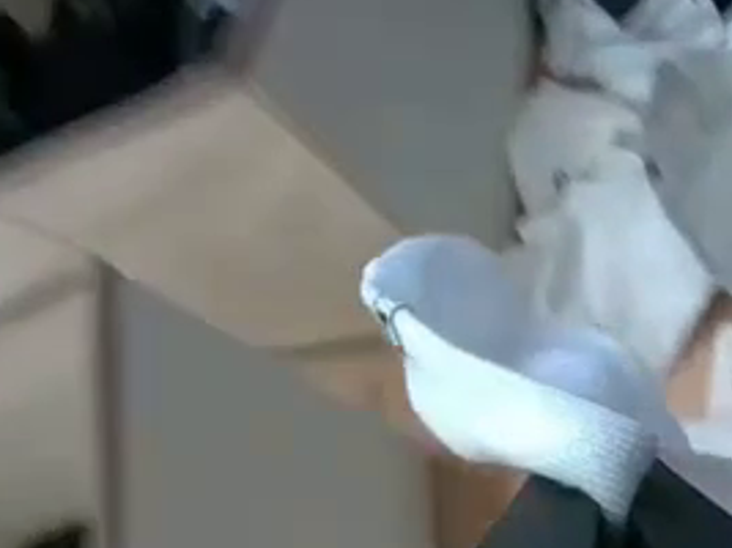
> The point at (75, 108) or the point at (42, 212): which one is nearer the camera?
The point at (42, 212).
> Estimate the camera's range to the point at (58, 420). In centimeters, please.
Approx. 37.0 centimetres.
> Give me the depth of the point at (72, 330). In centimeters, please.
Approx. 31.5 centimetres.
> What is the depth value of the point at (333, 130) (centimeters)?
Approx. 34.4 centimetres.
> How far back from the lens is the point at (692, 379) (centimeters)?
Approx. 37.3 centimetres.
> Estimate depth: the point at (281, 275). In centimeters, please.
Approx. 42.3 centimetres.
